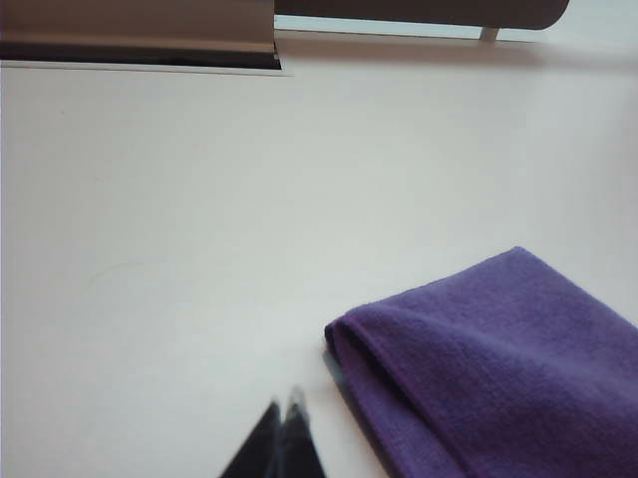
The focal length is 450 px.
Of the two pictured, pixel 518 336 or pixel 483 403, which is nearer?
pixel 483 403

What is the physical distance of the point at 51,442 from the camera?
0.611ft

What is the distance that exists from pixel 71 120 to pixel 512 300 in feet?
1.21

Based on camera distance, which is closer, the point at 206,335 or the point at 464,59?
the point at 206,335

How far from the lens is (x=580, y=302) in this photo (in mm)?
250

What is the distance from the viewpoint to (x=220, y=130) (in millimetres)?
393

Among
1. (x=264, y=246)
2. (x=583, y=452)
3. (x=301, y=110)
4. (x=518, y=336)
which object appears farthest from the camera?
(x=301, y=110)

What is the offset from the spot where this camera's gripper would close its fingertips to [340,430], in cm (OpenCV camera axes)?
(1.5, 4.7, 10.7)

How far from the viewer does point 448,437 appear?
0.621 ft

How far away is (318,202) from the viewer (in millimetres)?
329

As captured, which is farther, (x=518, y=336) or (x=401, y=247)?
(x=401, y=247)

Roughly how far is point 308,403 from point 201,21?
494mm

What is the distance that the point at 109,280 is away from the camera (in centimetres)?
25.5

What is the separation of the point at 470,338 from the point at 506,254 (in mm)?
94

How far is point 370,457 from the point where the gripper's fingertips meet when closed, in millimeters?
116

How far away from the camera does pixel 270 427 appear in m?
0.09

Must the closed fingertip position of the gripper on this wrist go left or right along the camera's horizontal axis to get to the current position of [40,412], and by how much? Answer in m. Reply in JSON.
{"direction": "left", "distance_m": 0.114}

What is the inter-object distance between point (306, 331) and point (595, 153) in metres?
0.35

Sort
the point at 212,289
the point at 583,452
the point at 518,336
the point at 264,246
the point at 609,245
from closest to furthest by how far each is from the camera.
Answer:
the point at 583,452 → the point at 518,336 → the point at 212,289 → the point at 264,246 → the point at 609,245

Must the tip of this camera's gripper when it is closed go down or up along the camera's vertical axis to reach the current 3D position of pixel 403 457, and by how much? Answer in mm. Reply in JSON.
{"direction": "down", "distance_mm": 50}

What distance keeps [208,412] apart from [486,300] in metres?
0.15

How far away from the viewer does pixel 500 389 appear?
0.622ft

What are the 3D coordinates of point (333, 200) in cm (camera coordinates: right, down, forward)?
(0.4, -2.9, 33.3)

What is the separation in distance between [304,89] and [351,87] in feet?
0.17

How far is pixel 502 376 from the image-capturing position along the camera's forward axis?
7.54 inches

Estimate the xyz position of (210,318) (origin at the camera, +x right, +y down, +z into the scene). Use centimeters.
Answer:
(-6.2, 4.2, 24.1)

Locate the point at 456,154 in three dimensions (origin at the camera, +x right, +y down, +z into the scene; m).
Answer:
(0.114, -0.076, 0.402)
